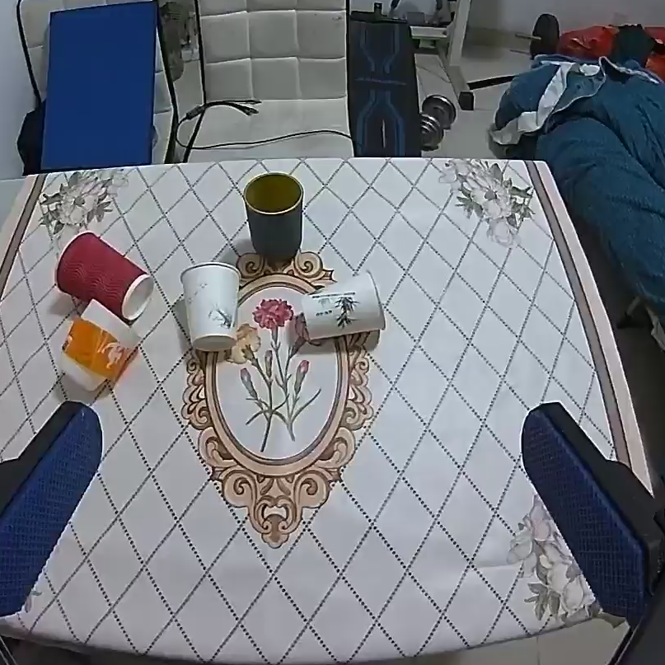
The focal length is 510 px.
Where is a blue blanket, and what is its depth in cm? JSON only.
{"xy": [637, 160], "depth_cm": 139.4}
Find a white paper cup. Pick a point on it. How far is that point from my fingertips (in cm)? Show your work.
Where the fingertips would meet: at (314, 401), depth ≈ 12.9 cm
White paper cup: at (212, 286), depth ≈ 58.1 cm
Forward = object depth − fingertip depth = 58.1 − 12.9 = 45.2 cm
Right of the fingertips ≈ -11.4 cm
Down from the fingertips ≈ -0.7 cm
Distance = √(forward² + right² + down²) = √(45.2² + (-11.4)² + (-0.7)²) = 46.6 cm
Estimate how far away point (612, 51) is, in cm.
198.1
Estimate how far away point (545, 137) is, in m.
1.612
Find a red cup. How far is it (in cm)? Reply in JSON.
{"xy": [92, 271], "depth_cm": 58.2}
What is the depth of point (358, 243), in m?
0.699
